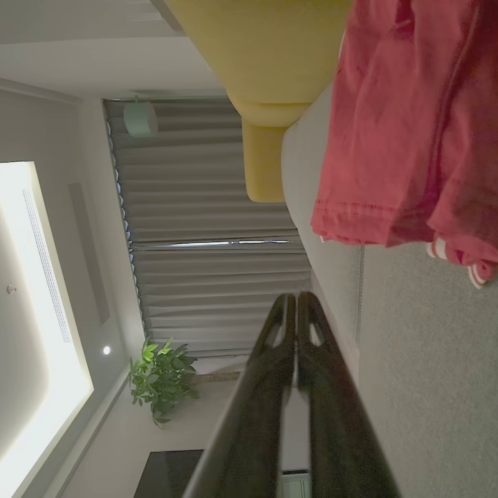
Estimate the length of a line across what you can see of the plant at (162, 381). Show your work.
Physical size ~ 60.6 cm
Edges: (130, 385), (192, 378)
Size in pixels = sqrt((192 - 130)**2 + (385 - 378)**2) = 62 px
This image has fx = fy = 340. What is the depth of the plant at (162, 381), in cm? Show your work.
Distance = focal length * physical size / size in pixels = 340 * 60.6 / 62 = 332.3 cm
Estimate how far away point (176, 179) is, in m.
3.570
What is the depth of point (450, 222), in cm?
11.6
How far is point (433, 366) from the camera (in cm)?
22.4
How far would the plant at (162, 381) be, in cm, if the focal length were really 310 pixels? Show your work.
Distance = focal length * physical size / size in pixels = 310 * 60.6 / 62 = 303.0 cm
